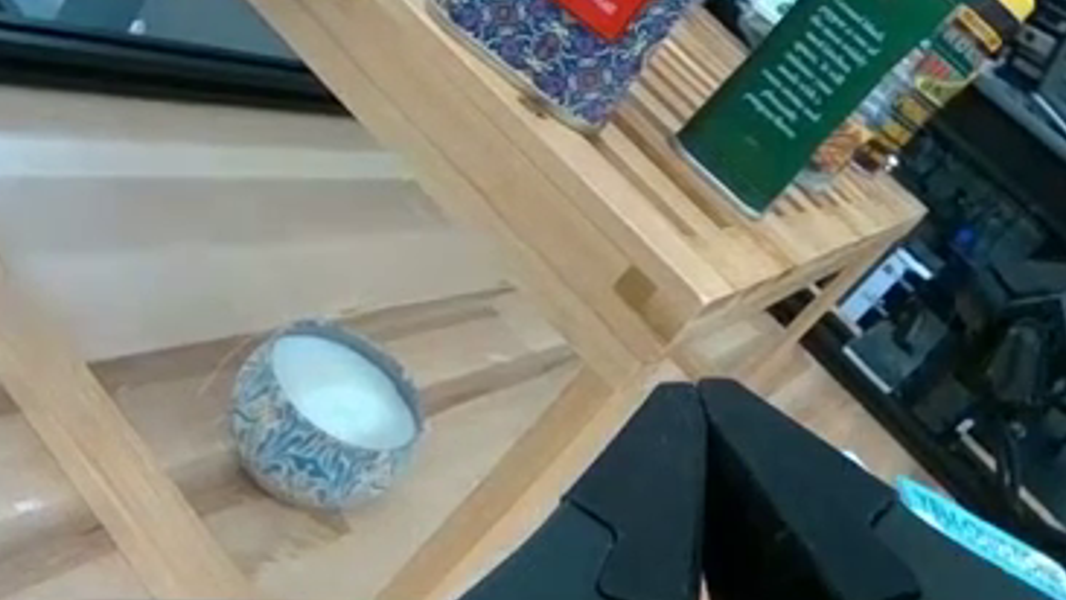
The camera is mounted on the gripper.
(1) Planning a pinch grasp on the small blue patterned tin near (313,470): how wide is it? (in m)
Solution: 0.062
